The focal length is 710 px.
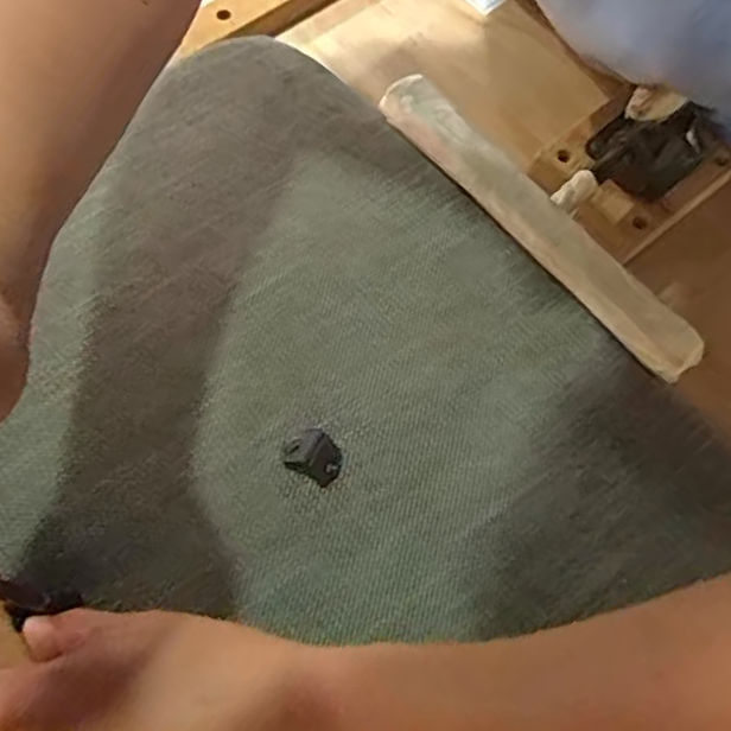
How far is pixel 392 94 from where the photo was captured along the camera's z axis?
0.382 m

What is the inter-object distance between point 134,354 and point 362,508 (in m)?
0.125

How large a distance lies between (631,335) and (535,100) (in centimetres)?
21.0

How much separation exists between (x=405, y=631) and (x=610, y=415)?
0.133 m

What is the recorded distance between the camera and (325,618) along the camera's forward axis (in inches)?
11.44

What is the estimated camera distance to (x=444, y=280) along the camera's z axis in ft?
1.122

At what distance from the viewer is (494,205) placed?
1.186 feet

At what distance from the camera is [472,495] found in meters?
0.310

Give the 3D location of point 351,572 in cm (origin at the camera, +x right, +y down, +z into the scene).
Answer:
(-0.6, 8.7, 29.8)

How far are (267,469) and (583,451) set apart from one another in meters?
0.140

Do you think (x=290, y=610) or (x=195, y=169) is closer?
(x=290, y=610)

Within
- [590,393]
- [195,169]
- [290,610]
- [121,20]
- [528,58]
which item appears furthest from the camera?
[528,58]

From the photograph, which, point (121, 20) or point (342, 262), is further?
point (342, 262)

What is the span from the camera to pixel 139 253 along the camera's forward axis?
0.346 m

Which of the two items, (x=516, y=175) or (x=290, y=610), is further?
(x=516, y=175)

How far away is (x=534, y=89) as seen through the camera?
47.5cm

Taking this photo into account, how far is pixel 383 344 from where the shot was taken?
1.089 ft

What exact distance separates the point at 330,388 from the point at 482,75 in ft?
0.901

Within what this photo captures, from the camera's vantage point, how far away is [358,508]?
12.12 inches

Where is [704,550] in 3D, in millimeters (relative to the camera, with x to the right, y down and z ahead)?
(146, 80, 308)

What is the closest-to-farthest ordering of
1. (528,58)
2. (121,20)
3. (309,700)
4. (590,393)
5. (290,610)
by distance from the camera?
(309,700) < (121,20) < (290,610) < (590,393) < (528,58)

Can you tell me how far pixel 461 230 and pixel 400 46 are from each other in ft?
0.654

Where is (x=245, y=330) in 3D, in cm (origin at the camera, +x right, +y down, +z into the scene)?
(-5.6, -1.6, 33.4)
